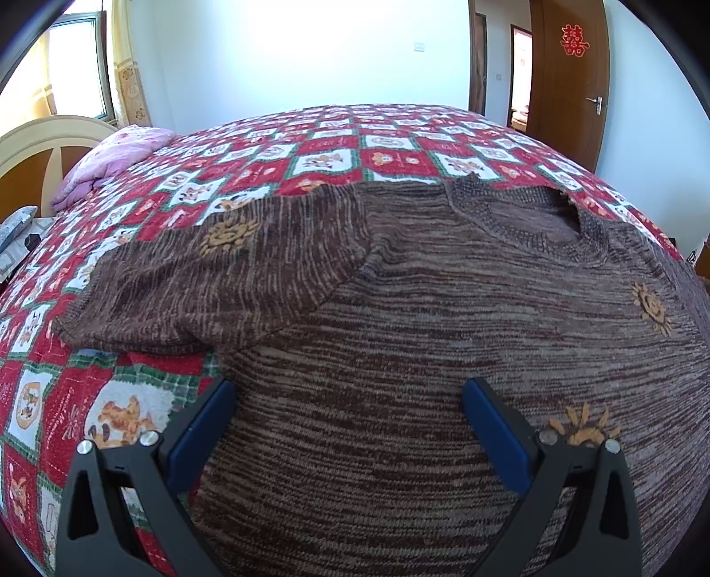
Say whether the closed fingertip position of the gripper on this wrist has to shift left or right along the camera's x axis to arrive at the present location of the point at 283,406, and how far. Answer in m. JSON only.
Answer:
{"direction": "left", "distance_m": 0.025}

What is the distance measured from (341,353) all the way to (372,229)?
9.4cm

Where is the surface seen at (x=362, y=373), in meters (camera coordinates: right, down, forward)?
(0.006, 0.030, 0.110)

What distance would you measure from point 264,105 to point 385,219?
2.172 metres

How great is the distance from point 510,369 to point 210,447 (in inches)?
5.05

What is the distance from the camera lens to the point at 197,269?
176 millimetres

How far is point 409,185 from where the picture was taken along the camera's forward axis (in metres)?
0.225

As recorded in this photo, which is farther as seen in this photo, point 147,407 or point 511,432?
point 147,407

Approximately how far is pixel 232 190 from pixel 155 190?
8.95 inches

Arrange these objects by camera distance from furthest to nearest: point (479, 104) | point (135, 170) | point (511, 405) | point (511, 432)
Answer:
point (479, 104) > point (135, 170) > point (511, 405) > point (511, 432)

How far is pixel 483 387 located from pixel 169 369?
14.8 centimetres

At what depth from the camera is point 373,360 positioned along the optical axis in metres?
0.114

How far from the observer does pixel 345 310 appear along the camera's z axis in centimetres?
13.2

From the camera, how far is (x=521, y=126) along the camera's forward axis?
281.5cm

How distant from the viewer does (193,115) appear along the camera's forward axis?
1580mm

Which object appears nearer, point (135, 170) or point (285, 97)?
point (135, 170)

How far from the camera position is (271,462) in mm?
84

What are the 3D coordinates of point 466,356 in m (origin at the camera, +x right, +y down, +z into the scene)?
(0.054, 0.024, 0.113)

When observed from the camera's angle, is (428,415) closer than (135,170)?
Yes

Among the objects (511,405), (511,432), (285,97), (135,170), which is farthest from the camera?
(285,97)

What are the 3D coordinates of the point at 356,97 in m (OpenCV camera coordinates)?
(0.076, -1.565, 1.647)

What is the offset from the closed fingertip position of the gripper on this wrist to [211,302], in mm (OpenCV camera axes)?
(-82, -35, 19)

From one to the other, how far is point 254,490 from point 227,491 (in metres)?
0.011

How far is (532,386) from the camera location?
9.8 centimetres

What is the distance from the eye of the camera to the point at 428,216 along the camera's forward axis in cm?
20.0

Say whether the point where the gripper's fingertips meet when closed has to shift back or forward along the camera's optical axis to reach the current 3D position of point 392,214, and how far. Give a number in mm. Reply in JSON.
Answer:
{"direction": "forward", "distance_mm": 70}

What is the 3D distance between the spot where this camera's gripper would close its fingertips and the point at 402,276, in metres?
0.060
